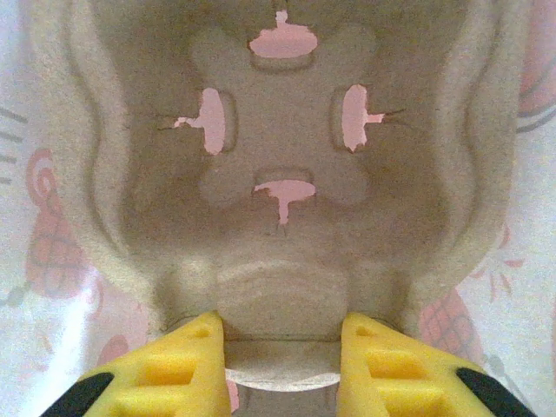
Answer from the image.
depth of the pulp tray at (278, 174):
0.116m
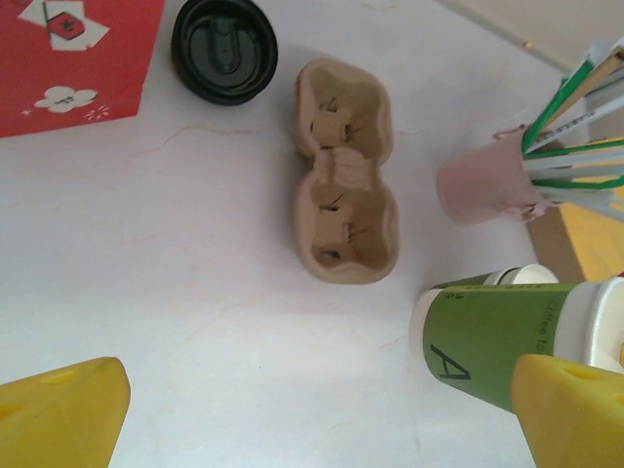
depth of point (201, 38):
0.342m
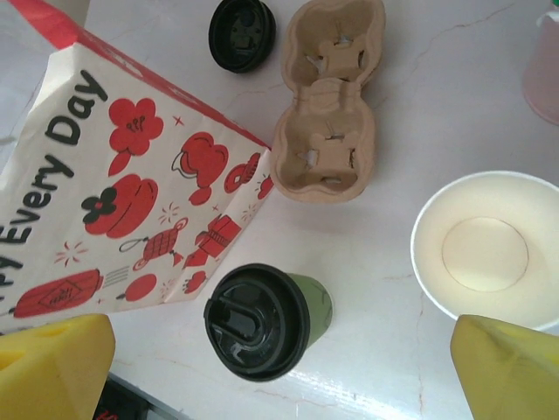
depth of the brown cup tray at (332, 131):
0.361m
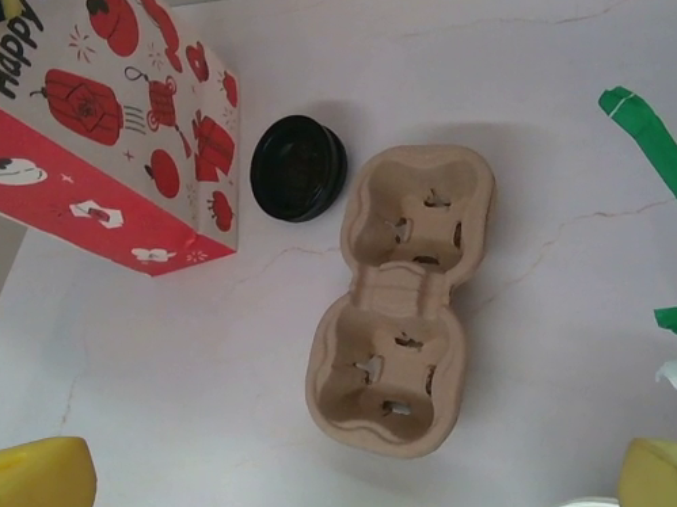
depth of the cardboard cup carrier at (399, 298):
0.354m
